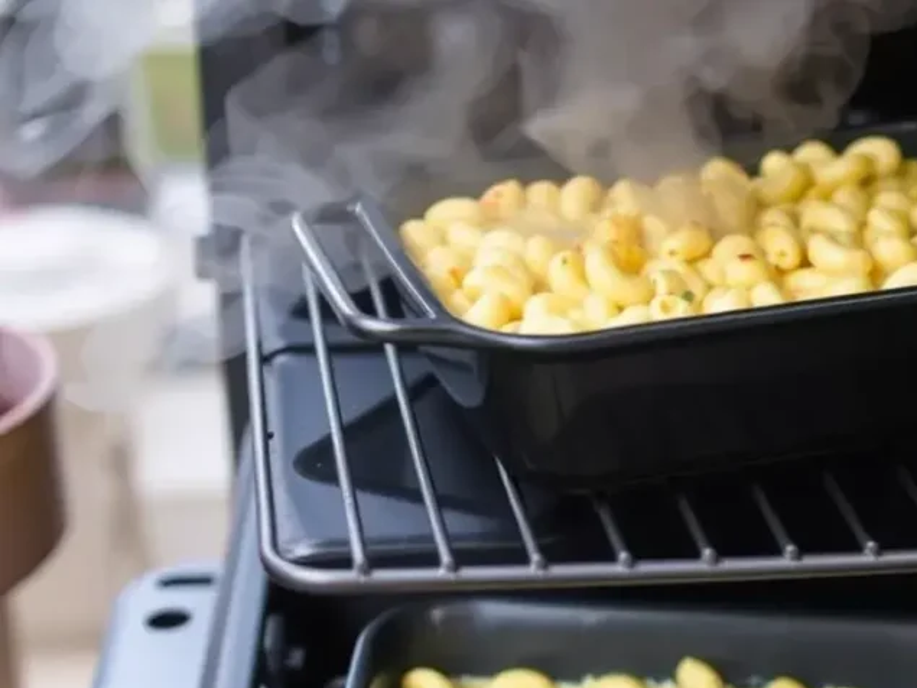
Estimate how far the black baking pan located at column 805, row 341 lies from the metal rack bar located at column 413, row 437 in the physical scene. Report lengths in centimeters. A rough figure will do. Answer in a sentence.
The straight-line distance between the metal rack bar located at column 413, row 437 and the black baking pan located at column 805, row 341 is 14 centimeters.

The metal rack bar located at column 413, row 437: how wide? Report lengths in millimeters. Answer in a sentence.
To fit around the metal rack bar located at column 413, row 437, the fingers should spread 4 millimeters.

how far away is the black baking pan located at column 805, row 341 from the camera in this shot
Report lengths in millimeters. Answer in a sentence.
The z-distance from the camera to the black baking pan located at column 805, row 341 is 873 millimeters.

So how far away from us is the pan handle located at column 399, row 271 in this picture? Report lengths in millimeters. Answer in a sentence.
From the lens, the pan handle located at column 399, row 271 is about 904 millimeters away.

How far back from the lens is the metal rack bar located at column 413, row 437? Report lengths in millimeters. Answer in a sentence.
The camera is separated from the metal rack bar located at column 413, row 437 by 926 millimeters.

